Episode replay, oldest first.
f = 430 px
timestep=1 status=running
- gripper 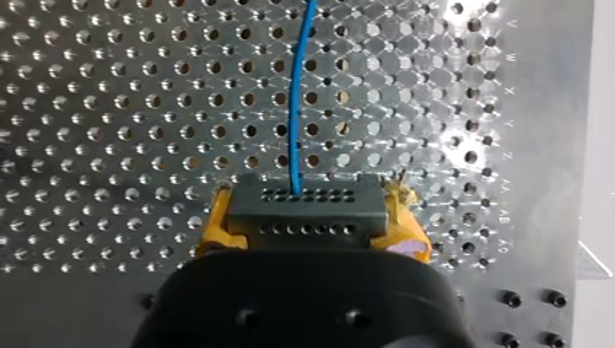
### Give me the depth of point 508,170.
roughly 28.0 cm

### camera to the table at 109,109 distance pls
roughly 27.9 cm

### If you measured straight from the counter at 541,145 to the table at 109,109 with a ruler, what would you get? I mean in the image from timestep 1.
roughly 27.6 cm

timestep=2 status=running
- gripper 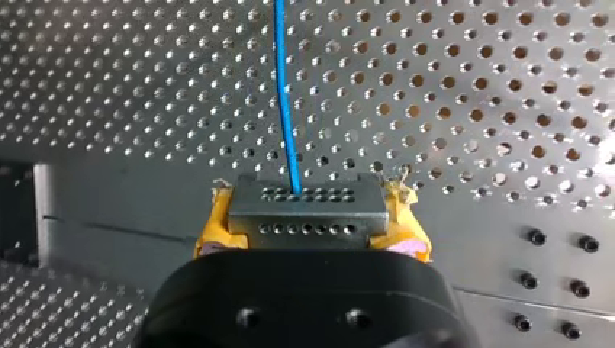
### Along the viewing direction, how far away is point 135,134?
roughly 36.4 cm

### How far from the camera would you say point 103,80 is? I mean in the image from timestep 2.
roughly 36.4 cm

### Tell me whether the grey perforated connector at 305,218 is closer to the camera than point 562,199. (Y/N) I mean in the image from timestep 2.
Y

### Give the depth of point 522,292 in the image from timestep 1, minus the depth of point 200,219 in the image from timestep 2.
-6.7 cm

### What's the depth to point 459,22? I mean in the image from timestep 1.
roughly 26.5 cm

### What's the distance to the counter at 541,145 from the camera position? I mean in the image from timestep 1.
roughly 27.6 cm

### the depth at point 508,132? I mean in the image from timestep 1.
roughly 27.6 cm

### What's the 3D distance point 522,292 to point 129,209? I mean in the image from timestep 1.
roughly 26.8 cm

